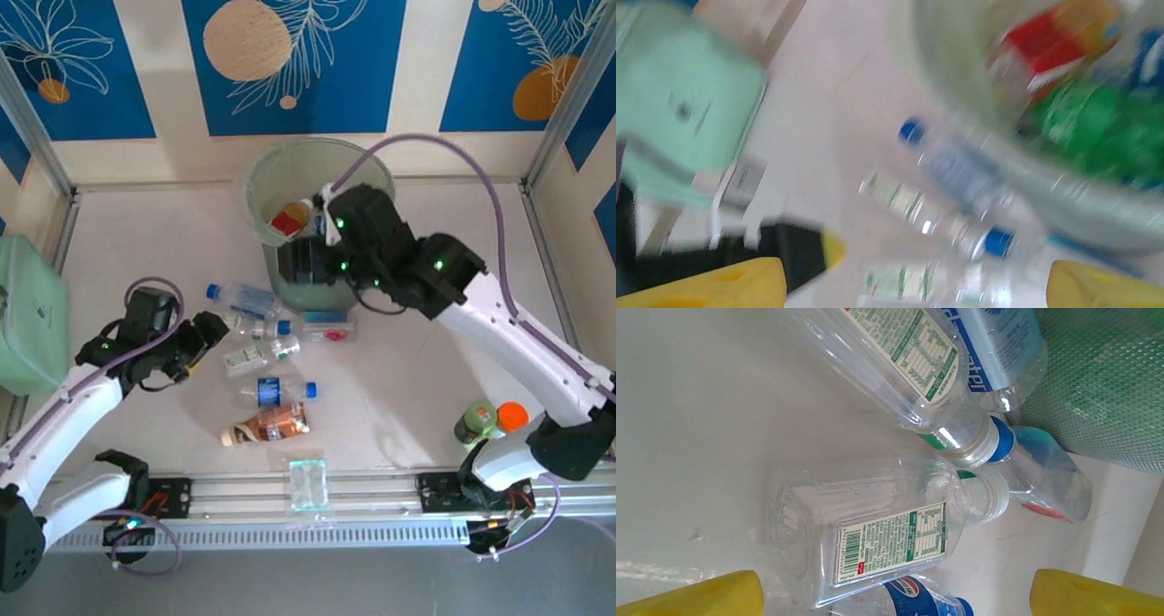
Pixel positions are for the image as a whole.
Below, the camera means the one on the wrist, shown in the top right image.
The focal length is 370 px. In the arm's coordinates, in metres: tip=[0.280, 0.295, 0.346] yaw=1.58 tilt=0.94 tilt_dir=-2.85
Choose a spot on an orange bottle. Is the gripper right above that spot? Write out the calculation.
Orange bottle: at (1062, 39)
Spot straight below the gripper: (1027, 302)
Gap right in the image ≈ 0.062 m
Gap up in the image ≈ 0.179 m
Image right, in the arm's axes = (cos(yaw), sin(yaw)) = (cos(1.58), sin(1.58)) = (-0.009, 1.000)
Image up, in the arm's axes = (-sin(yaw), cos(yaw)) = (-1.000, -0.009)
Move = gap right * image right + gap up * image up = 0.062 * (-0.009, 1.000) + 0.179 * (-1.000, -0.009) = (-0.180, 0.060) m
Target = tip + move = (0.280, 0.295) + (-0.180, 0.060) = (0.100, 0.355) m
Length of the move = sqrt((-0.180)^2 + 0.060^2) = 0.190 m
Lined up (within 0.02 m)? 0.190 >= 0.02, so no
